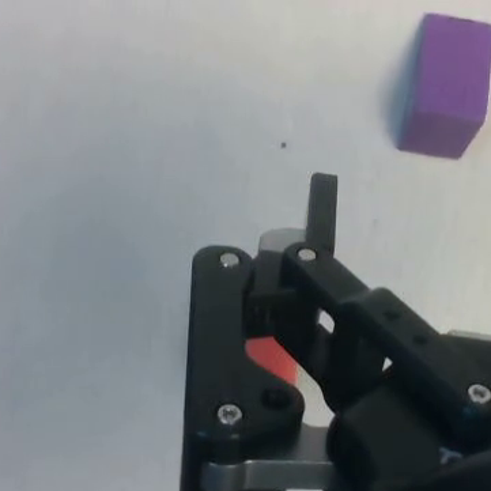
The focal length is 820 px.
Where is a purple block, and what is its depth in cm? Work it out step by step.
Location: (448, 106)
Edges: (413, 80), (487, 95)
Size in pixels = sqrt((487 - 413)^2 + (95 - 80)^2) = 76 px
Physical size ≈ 2.9 cm
Distance = focal length * physical size / size in pixels = 820 * 2.9 / 76 = 31.3 cm
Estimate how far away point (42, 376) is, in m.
0.449
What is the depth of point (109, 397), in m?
0.457
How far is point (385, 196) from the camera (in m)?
0.381
